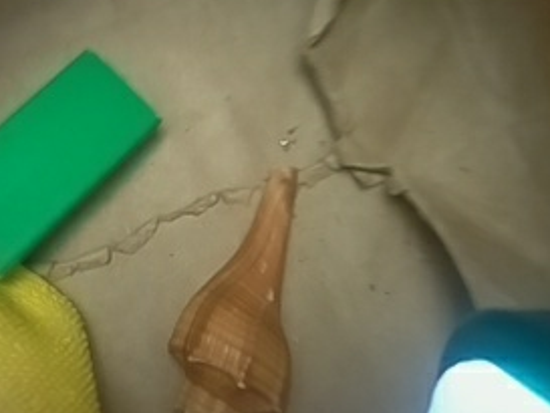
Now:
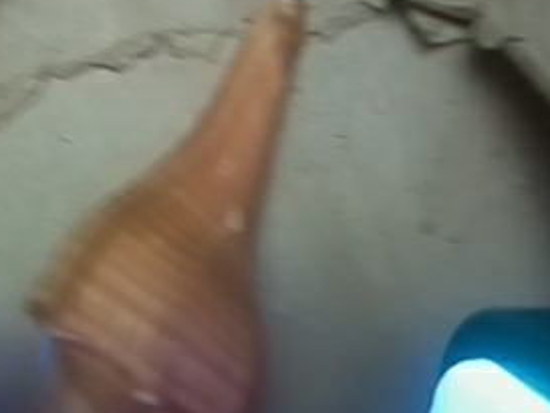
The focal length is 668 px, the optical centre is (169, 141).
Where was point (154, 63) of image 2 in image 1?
[216, 208]
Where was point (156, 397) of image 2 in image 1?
[244, 385]
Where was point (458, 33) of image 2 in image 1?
[381, 178]
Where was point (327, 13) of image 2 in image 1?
[308, 172]
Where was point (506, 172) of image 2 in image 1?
[413, 252]
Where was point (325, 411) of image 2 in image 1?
[324, 393]
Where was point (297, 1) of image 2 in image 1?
[292, 169]
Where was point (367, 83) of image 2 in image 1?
[333, 209]
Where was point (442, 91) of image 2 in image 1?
[374, 210]
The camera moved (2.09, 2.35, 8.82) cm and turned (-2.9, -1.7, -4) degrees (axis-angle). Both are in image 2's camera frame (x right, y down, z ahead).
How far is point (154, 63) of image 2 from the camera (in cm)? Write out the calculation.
Same point in image 1: (216, 208)
Lens distortion: small
With the camera's turn undone = (216, 208) rotated by (2.9, 1.7, 4) degrees = (232, 178)
Disparity in y = 178 − 63 = 115 px
Pixels from centre = 178 − 141 = 37 px
Depth = (focal length × move down − pixels from centre × move ahead) / disparity = (668 × 2.35 − 37 × 8.82) / 115 = (1569.8 − 326.34) / 115 = 1243.46 / 115 = 10.8 cm
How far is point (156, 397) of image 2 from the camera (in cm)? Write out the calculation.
Same point in image 1: (244, 385)
Lens distortion: small
With the camera's turn undone = (244, 385) rotated by (2.9, 1.7, 4) degrees = (247, 353)
Disparity in x = 247 − 156 = 91 px
Pixels from centre = 247 − 169 = 78 px
Depth = (focal length × move right − pixels from centre × move ahead) / disparity = (668 × 2.09 − 78 × 8.82) / 91 = (1396.12 − 687.96) / 91 = 708.16 / 91 = 7.8 cm
